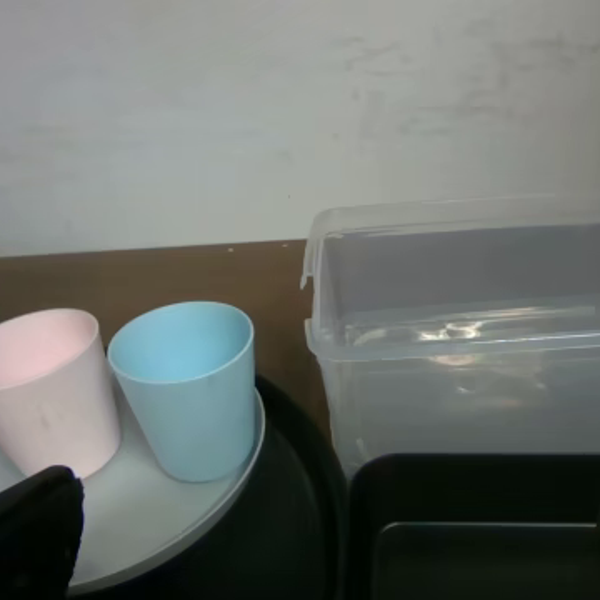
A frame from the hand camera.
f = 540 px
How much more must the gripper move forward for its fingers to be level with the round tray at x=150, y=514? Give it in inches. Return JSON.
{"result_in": 5.9}
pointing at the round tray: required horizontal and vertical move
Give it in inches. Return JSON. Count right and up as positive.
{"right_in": -4.1, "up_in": -6.3}
